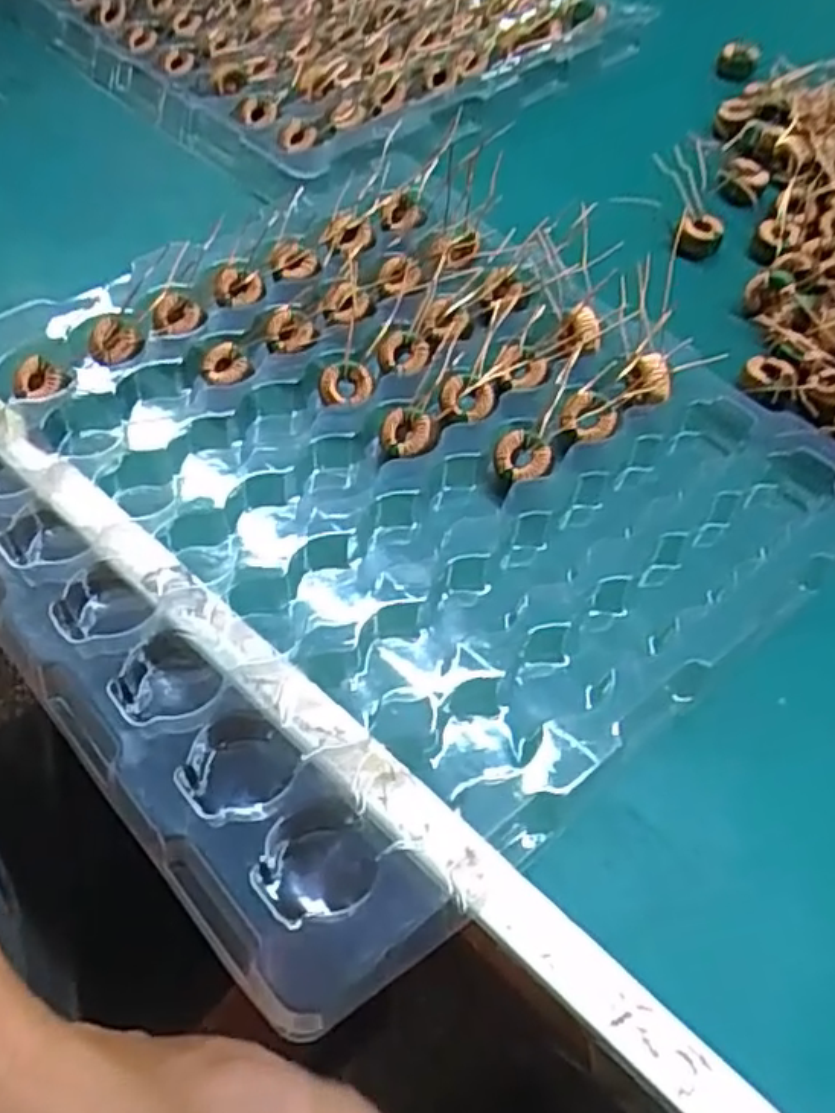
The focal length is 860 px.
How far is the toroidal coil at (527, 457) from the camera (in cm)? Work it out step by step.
Endpoints: (493, 457), (554, 457)
Real size ≈ 2.3 cm
Apparent size = 554 - 493 = 61 px
Distance from the camera = focal length × real size / apparent size = 860 × 2.3 / 61 = 32.4 cm
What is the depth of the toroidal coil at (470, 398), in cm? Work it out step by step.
Endpoints: (437, 399), (496, 399)
Real size ≈ 2.3 cm
Apparent size = 496 - 437 = 59 px
Distance from the camera = focal length × real size / apparent size = 860 × 2.3 / 59 = 33.5 cm
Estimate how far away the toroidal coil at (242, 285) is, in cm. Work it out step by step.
Endpoints: (212, 286), (265, 286)
Real size ≈ 2.4 cm
Apparent size = 265 - 212 = 53 px
Distance from the camera = focal length × real size / apparent size = 860 × 2.4 / 53 = 38.9 cm
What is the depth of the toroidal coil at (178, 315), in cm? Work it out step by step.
Endpoints: (151, 313), (204, 313)
Real size ≈ 2.3 cm
Apparent size = 204 - 151 = 53 px
Distance from the camera = focal length × real size / apparent size = 860 × 2.3 / 53 = 37.3 cm
